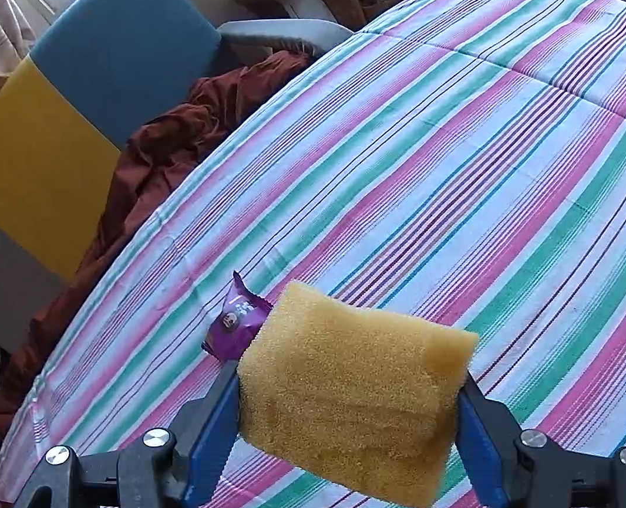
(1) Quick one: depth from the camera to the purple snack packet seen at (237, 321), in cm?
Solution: It's 21.6 centimeters away.
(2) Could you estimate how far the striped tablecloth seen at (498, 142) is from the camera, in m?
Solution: 0.221 meters.
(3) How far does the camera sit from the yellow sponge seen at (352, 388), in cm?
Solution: It's about 9.3 centimeters away.
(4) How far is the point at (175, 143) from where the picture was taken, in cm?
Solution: Around 54.0 centimeters.
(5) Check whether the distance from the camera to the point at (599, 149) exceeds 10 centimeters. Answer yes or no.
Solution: yes
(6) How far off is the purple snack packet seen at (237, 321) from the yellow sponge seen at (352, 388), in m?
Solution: I get 0.136 meters.
